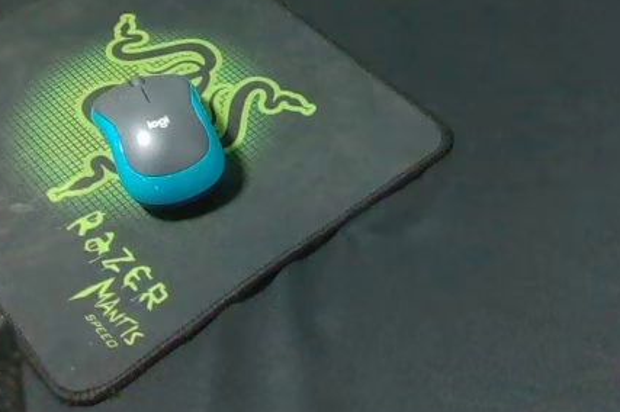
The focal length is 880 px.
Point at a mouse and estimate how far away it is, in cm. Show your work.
Location: (154, 124)
Endpoints: (115, 161), (209, 117)
Span in the image = √((209 − 115)² + (161 − 117)²) = 104 px
Physical span ≈ 5.3 cm
Depth = focal length × physical span ÷ span in the image = 880 × 5.3 ÷ 104 = 44.8 cm
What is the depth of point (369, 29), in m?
0.560
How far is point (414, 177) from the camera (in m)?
0.475
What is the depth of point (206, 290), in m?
0.427
